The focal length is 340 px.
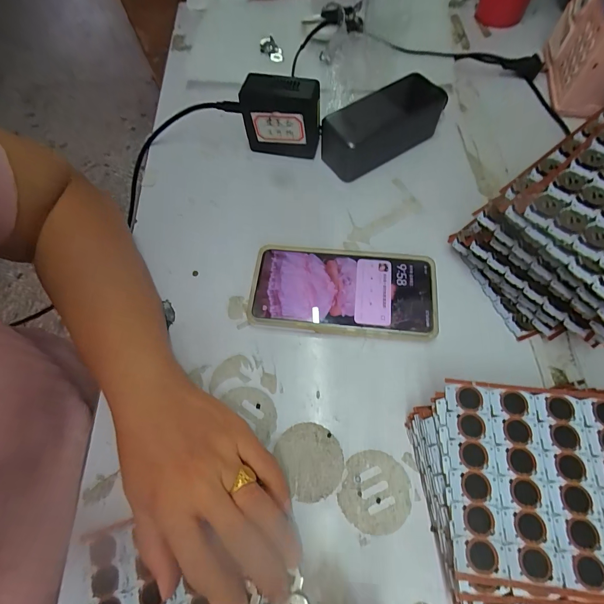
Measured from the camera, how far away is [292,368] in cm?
28.9

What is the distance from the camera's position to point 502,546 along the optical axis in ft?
0.662

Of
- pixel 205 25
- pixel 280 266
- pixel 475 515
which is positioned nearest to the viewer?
pixel 475 515

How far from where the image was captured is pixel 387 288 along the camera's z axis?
0.308 metres

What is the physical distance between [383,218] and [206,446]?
0.268 meters

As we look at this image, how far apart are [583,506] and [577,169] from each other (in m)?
0.230

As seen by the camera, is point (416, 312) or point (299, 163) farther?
point (299, 163)

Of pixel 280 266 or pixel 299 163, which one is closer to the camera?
pixel 280 266

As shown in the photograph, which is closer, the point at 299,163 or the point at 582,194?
the point at 582,194

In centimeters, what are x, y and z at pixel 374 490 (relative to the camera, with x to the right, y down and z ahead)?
(5.4, 14.0, 25.2)

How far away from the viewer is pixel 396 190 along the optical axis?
370mm

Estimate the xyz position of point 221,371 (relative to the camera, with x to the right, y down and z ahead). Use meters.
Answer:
(-0.069, 0.060, 0.293)

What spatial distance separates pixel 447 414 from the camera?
0.234 meters

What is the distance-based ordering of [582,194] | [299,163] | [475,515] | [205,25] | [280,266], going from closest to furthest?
[475,515]
[582,194]
[280,266]
[299,163]
[205,25]

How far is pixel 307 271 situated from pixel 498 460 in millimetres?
205

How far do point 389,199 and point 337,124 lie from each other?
95 mm

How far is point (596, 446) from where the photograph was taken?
0.223 m

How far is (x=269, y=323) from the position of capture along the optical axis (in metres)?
0.302

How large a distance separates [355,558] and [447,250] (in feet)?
0.894

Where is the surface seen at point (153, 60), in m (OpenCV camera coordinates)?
(-0.273, -0.446, 0.624)

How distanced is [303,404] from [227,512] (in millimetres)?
94

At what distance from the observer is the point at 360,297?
0.991 ft

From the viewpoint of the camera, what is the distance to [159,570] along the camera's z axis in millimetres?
225
